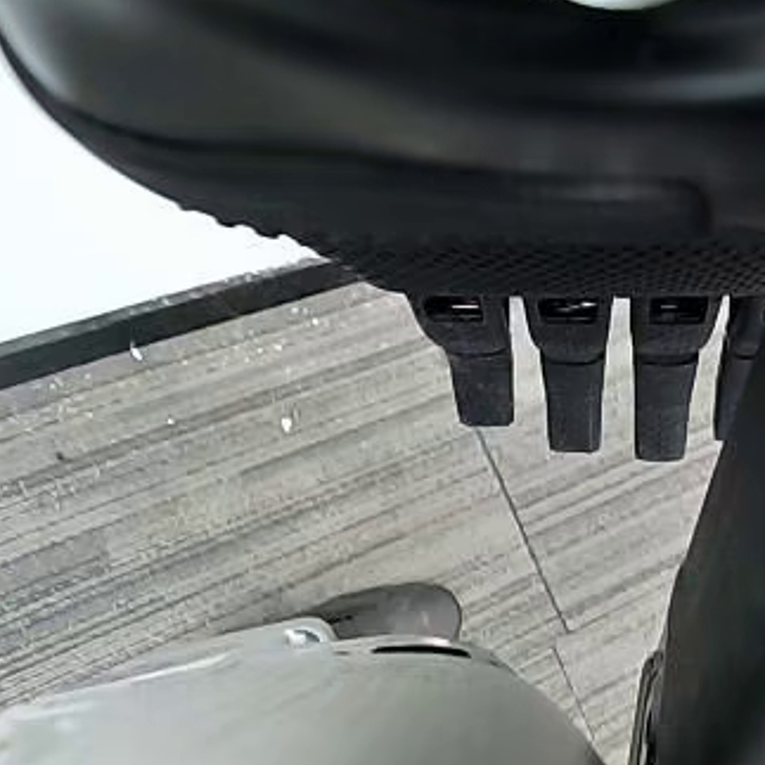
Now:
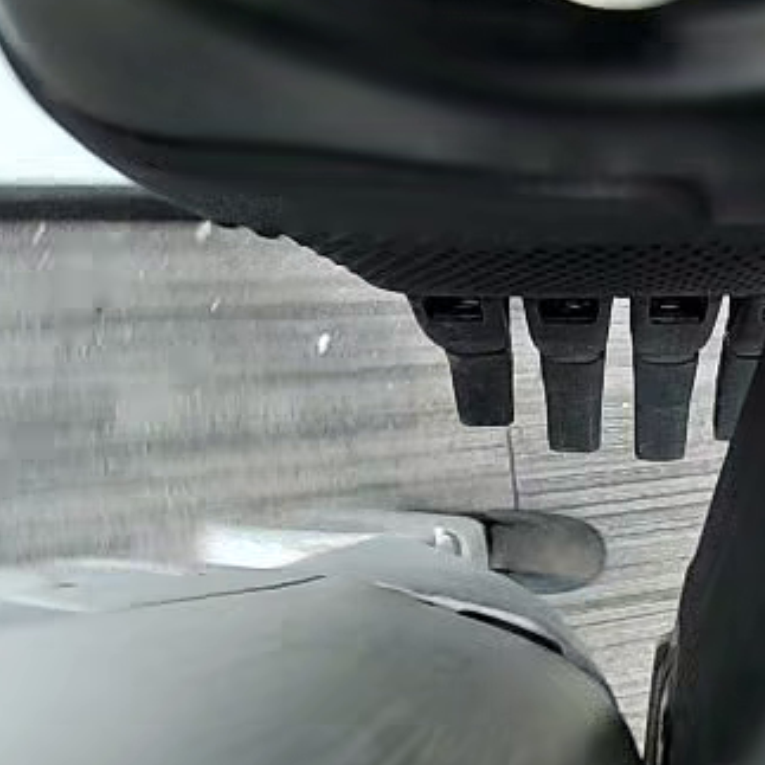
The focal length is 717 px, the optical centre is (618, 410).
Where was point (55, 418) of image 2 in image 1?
[51, 575]
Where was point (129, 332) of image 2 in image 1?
[96, 471]
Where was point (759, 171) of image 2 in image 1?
on the gripper
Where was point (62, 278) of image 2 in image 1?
[12, 439]
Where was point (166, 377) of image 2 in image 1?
[147, 503]
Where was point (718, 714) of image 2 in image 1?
on the gripper
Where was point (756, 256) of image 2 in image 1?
on the gripper
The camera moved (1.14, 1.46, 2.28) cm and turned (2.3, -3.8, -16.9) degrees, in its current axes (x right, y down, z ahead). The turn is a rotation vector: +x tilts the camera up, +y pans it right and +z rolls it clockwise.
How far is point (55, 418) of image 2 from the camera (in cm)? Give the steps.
In image 1: (51, 575)
Lens distortion: small
Without the rotation = (51, 575) rotated by (-2.3, 3.8, 16.9) degrees = (95, 438)
Shift in x = 95 - 55 = 40 px
Pixels from centre = 95 - 618 = -523 px
Depth = (focal length · move right - pixels from centre · move ahead) / shift = (717 · 1.14 - (-523) · 2.28) / 40 = (817.38 - (-1192.44)) / 40 = 2009.82 / 40 = 50.2 cm
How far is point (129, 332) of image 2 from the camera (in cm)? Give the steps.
In image 1: (96, 471)
Lens distortion: small
Without the rotation = (96, 471) rotated by (-2.3, 3.8, 16.9) degrees = (165, 355)
Shift in x = 165 - 129 = 36 px
Pixels from centre = 165 - 618 = -453 px
Depth = (focal length · move right - pixels from centre · move ahead) / shift = (717 · 1.14 - (-453) · 2.28) / 36 = (817.38 - (-1032.84)) / 36 = 1850.22 / 36 = 51.4 cm
